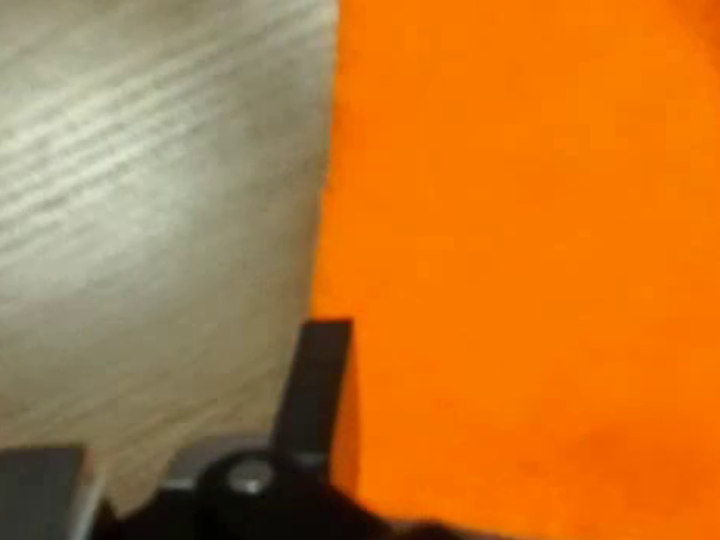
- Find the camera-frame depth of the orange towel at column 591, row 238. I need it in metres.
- 0.267 m
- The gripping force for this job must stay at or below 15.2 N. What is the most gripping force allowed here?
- The most gripping force allowed is 15.2 N.
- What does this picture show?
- It shows a dark gripper at the edge of a bright orange, cloth-like sheet on a streaky greyish-beige surface.
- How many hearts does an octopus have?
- Three hearts
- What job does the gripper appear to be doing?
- It seems to be handling the edge of an orange sheet that looks like cloth.
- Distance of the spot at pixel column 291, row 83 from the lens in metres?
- 0.290 m
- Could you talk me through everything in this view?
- A bright orange, flat piece of material, which looks like cloth, fills most of the right side. To its left is a greyish-beige surface with streaks that look like wood grain and a patch of glare. Dark gripper parts reach in from the bottom left, with one finger at the edge of the orange material.
